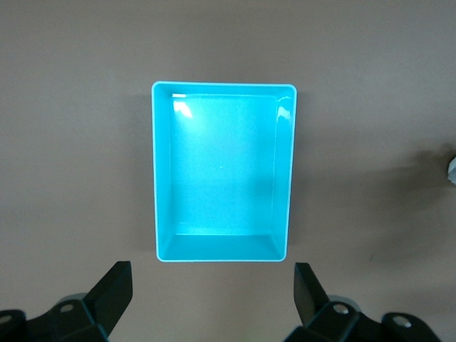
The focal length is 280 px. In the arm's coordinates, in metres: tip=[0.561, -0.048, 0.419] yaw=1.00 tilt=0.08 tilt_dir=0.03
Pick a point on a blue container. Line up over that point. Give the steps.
Blue container: at (224, 135)
Spot straight below the gripper: (216, 172)
Offset right in the image ≈ 0.019 m
Offset up in the image ≈ 0.076 m
Image right, in the arm's axes = (cos(yaw), sin(yaw)) = (cos(1.00), sin(1.00)) = (0.540, 0.841)
Image up, in the arm's axes = (-sin(yaw), cos(yaw)) = (-0.841, 0.540)
Move = offset right × image right + offset up × image up = 0.019 × (0.540, 0.841) + 0.076 × (-0.841, 0.540) = (-0.054, 0.057) m
Target = tip + move = (0.561, -0.048) + (-0.054, 0.057) = (0.507, 0.009) m
Distance to move = √((-0.054)² + 0.057²) = 0.079 m
Already lined up (within 0.02 m)? 0.079 ≥ 0.02, so no
